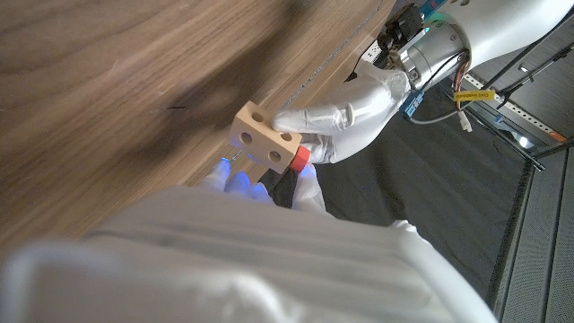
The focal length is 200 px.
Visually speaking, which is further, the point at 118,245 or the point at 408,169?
the point at 408,169

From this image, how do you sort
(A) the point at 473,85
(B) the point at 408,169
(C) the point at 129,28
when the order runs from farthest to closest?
(A) the point at 473,85 > (B) the point at 408,169 > (C) the point at 129,28

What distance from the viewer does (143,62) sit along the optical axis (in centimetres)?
16.1

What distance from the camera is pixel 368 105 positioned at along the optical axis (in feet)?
0.702

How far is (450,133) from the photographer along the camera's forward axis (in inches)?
34.19

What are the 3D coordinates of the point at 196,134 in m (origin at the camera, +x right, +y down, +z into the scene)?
(-0.125, -0.043, 0.268)

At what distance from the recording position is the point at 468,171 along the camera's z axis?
81.3cm

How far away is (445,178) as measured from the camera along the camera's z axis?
789mm

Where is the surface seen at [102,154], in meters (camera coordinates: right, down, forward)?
(-0.169, -0.011, 0.180)

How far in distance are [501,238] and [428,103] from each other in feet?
1.835

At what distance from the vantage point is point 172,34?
0.167 meters

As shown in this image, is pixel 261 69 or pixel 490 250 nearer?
pixel 261 69

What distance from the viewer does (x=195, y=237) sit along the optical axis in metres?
0.064

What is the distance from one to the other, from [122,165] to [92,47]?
0.109 metres

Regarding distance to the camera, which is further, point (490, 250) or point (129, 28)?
point (490, 250)

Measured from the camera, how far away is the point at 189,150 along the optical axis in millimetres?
276

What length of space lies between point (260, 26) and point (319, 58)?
25.8cm

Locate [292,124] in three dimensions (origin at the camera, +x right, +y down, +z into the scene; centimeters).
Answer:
(0.3, -3.9, 18.9)

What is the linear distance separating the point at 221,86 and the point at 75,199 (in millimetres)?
178

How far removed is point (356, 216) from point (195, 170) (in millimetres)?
555

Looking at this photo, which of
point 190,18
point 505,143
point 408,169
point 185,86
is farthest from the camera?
point 505,143

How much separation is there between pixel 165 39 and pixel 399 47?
0.816 ft

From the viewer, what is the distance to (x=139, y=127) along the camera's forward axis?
0.633ft
